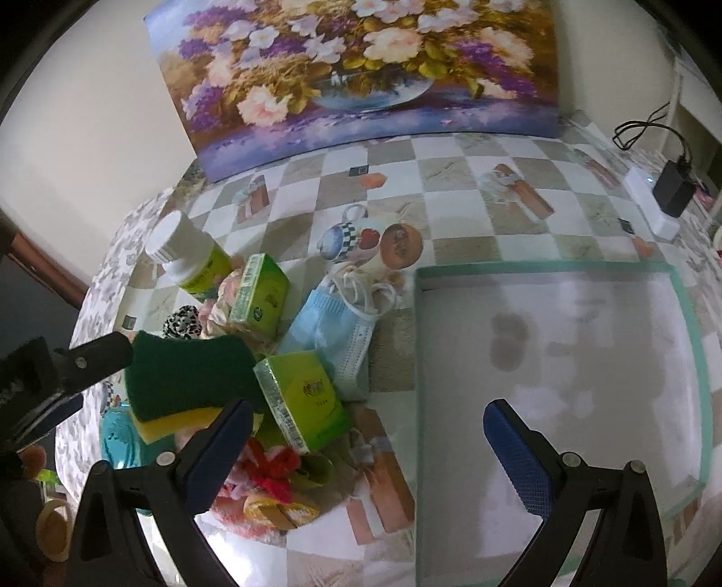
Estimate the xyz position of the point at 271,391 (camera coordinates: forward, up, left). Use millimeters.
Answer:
(160, -45, 58)

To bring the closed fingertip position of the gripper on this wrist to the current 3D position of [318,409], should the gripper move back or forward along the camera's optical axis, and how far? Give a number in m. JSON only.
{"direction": "forward", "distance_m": 0.036}

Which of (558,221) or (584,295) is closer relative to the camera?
(584,295)

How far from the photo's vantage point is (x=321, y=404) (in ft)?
0.560

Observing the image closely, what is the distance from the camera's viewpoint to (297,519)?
0.152 m

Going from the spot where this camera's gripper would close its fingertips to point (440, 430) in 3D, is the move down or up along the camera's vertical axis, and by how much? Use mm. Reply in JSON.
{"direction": "down", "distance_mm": 41}

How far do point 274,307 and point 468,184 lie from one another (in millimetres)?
240

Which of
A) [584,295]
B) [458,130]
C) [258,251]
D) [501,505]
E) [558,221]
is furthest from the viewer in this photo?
[458,130]

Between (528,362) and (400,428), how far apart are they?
0.107 m

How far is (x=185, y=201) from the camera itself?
39.1 centimetres

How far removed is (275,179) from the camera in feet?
1.152

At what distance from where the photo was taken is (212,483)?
67 millimetres

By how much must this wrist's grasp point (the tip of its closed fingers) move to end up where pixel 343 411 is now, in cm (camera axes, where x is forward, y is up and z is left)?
(5.5, -2.8, 1.7)

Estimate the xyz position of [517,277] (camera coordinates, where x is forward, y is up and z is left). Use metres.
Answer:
(0.200, 0.033, -0.124)

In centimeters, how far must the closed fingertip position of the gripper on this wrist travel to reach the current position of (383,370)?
7.9

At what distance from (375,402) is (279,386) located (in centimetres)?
7.5

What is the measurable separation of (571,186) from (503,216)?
0.127 metres

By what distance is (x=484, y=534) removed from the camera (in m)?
0.136

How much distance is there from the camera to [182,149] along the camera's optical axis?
40.7 cm

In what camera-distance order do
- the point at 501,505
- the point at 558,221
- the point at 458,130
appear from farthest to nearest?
the point at 458,130
the point at 558,221
the point at 501,505

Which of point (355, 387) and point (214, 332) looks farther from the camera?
point (214, 332)

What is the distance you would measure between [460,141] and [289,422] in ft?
1.258

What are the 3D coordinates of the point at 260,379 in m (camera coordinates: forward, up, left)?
(0.165, -0.039, 0.067)

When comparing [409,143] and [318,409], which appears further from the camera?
[409,143]

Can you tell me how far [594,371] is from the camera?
16.2 centimetres

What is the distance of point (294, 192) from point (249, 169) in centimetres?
15.2

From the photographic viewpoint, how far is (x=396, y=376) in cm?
20.3
